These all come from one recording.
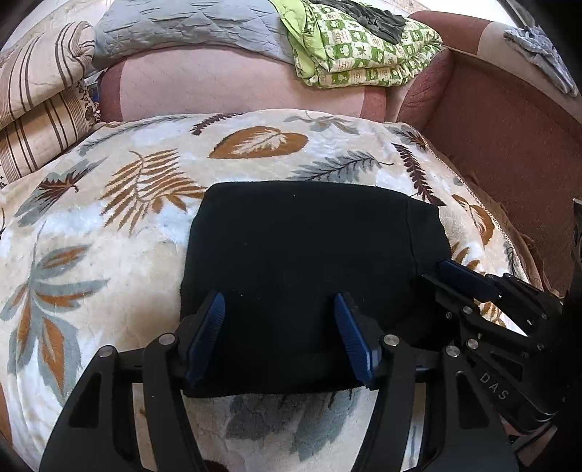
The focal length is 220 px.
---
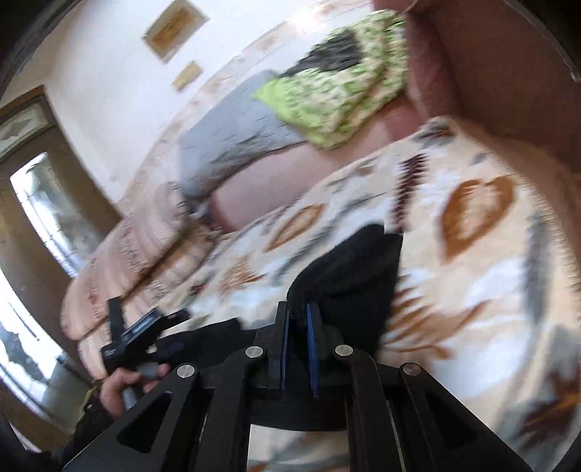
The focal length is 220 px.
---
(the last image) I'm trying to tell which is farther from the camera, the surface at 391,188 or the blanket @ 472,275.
the surface at 391,188
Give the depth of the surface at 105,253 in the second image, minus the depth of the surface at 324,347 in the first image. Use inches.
19.1 inches
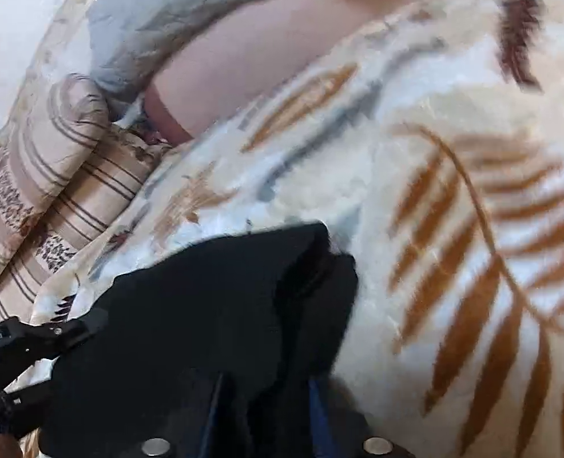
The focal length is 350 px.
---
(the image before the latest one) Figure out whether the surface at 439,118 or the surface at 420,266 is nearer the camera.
the surface at 420,266
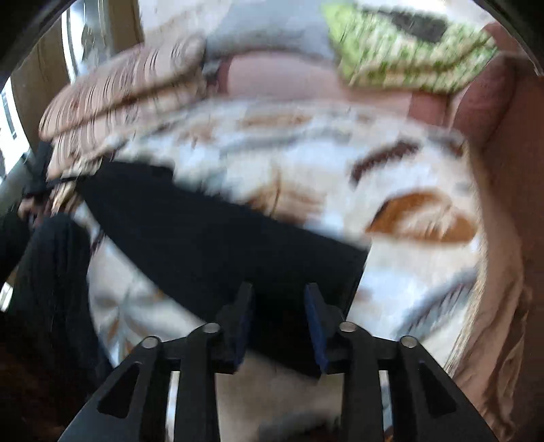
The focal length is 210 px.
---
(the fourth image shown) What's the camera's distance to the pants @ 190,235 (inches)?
7.4 inches
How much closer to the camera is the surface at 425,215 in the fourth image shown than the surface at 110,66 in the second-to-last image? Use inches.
17.2 inches
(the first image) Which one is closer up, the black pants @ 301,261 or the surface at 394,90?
the black pants @ 301,261
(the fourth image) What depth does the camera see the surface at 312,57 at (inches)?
17.5 inches
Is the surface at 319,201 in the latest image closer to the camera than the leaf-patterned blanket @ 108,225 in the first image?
no
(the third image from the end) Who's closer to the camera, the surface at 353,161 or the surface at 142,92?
the surface at 353,161
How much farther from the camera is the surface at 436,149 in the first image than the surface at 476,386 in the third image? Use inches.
15.0 inches
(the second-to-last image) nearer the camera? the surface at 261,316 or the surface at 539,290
the surface at 539,290
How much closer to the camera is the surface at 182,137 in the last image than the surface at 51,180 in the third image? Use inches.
3.3 inches
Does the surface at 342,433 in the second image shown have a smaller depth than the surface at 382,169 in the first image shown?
yes
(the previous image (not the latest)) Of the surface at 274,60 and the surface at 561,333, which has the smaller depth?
the surface at 561,333
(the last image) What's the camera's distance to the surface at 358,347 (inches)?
2.5 inches
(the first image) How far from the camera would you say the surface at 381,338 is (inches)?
2.8 inches
